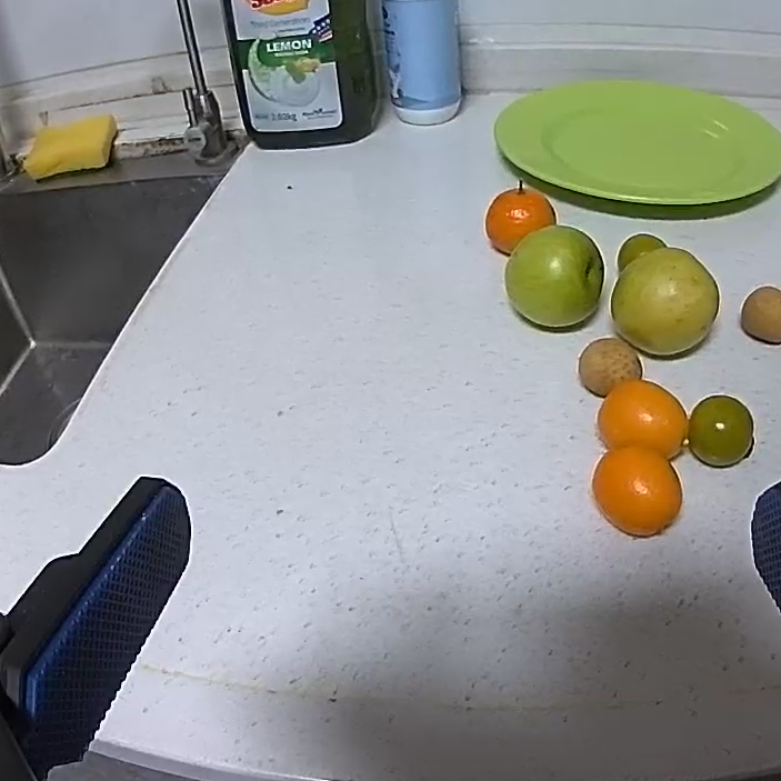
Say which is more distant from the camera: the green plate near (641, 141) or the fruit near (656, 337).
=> The green plate is more distant.
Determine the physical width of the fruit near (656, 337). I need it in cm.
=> Around 5.1 centimeters, I'd say.
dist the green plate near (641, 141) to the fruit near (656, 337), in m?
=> I get 0.253 meters.
